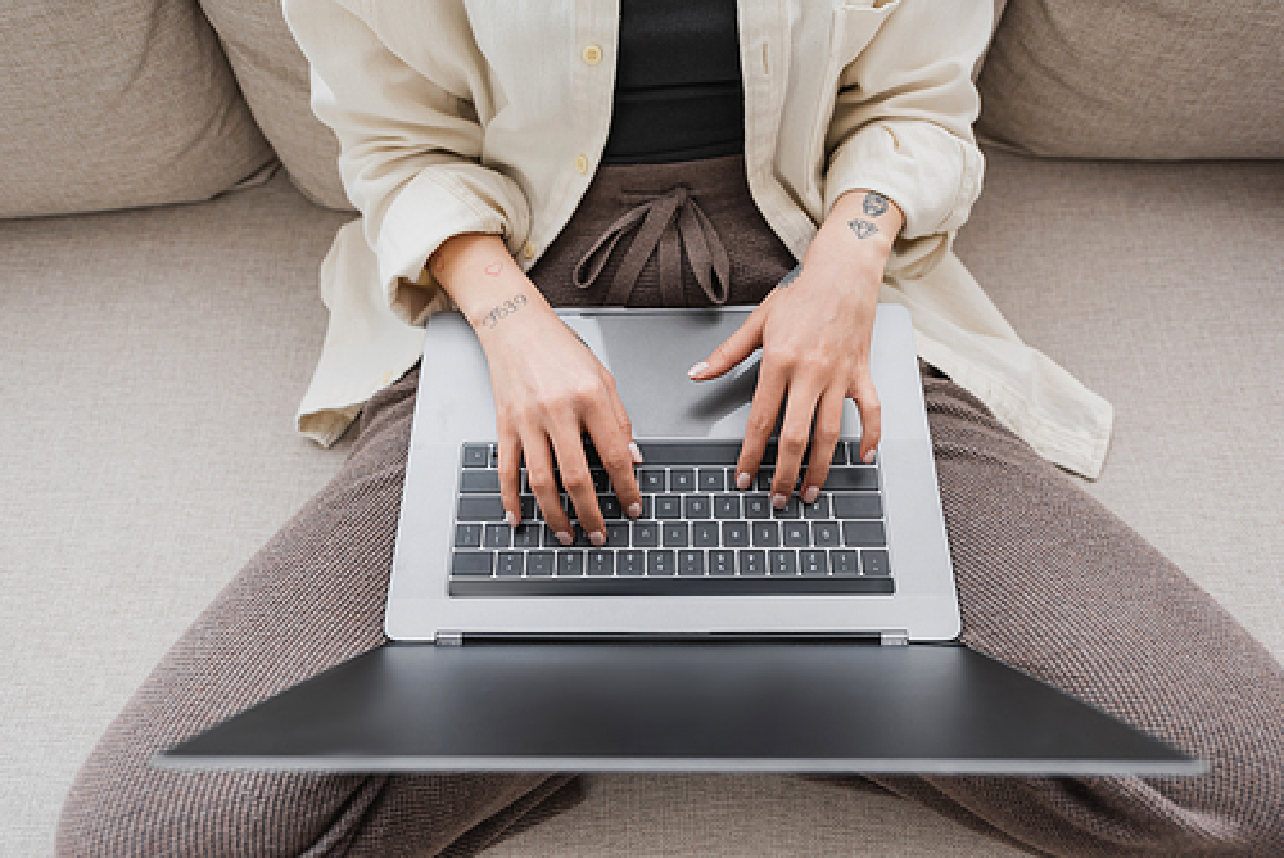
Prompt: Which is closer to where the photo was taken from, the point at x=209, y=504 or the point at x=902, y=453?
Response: The point at x=902, y=453

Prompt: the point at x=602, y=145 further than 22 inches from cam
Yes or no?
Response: Yes

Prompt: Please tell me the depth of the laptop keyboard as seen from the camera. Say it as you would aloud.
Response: Twenty-eight inches

